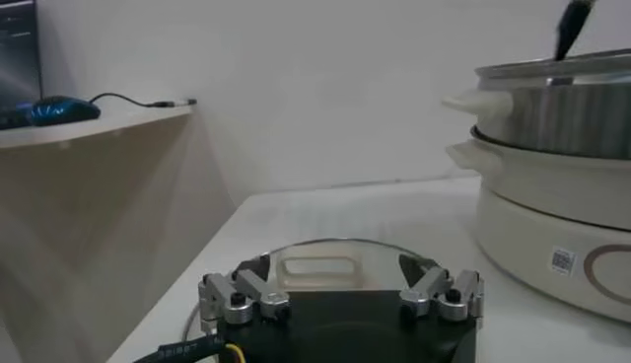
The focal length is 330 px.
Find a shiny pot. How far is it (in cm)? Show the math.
Location: (550, 106)
Opposite edges: (537, 61), (537, 150)
Span in pixels = 150 − 61 = 89 px
Actual span ≈ 7.4 cm
Depth = focal length × actual span / span in pixels = 330 × 7.4 / 89 = 27.4 cm
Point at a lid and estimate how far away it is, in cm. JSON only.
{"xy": [609, 62], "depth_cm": 22.9}
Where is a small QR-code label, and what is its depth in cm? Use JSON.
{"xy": [562, 261], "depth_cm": 28.4}
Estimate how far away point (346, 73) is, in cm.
63.3
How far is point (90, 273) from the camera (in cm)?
83.0
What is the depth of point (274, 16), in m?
0.615
